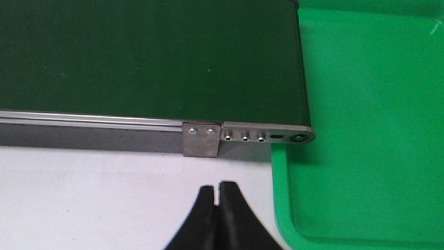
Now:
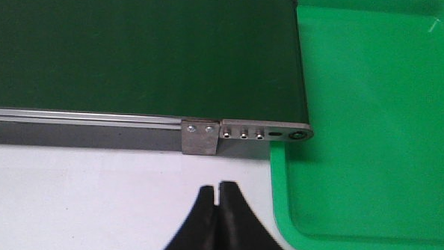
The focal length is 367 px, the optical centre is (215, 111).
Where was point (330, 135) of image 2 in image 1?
[332, 137]
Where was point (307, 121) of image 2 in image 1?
[309, 124]
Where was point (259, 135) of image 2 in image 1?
[261, 138]
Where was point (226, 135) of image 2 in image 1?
[228, 137]
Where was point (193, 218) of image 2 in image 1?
on the gripper
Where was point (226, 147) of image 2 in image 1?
[227, 149]
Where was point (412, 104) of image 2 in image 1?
[414, 106]
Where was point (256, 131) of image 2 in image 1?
[257, 133]
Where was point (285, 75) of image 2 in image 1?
[286, 77]
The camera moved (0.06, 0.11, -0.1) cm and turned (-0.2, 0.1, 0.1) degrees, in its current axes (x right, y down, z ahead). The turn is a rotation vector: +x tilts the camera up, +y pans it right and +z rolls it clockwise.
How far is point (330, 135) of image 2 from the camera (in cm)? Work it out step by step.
In image 1: (332, 137)
Lens distortion: small
With the camera's turn undone = (332, 137) rotated by (0.2, -0.1, -0.1) degrees = (331, 135)
Shift in x = 331 - 330 = 1 px, too small to triangulate
Depth by eye ≈ 38.1 cm
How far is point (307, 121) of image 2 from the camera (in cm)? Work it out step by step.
In image 1: (309, 124)
Lens distortion: small
With the camera's turn undone = (309, 124) rotated by (0.2, -0.1, -0.1) degrees = (308, 123)
Shift in y = 123 - 121 = 2 px, too small to triangulate
Depth by eye ≈ 31.1 cm
